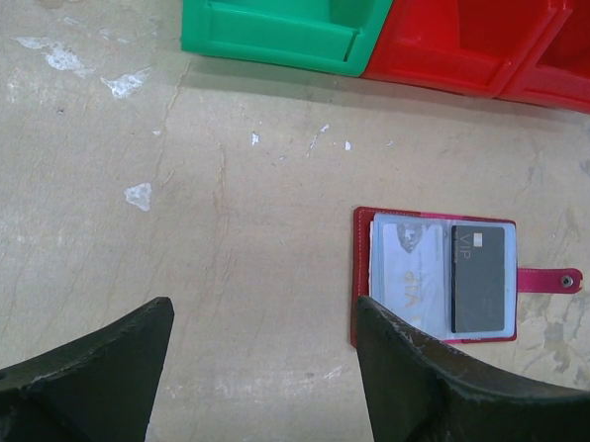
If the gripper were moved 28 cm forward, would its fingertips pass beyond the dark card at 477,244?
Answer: yep
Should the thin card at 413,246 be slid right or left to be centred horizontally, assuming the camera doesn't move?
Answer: left
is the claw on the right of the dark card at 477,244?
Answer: nope
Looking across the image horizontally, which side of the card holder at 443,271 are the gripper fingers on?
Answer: left
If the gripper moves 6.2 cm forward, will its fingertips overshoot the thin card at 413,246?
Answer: nope
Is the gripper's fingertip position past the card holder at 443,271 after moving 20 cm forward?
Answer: yep
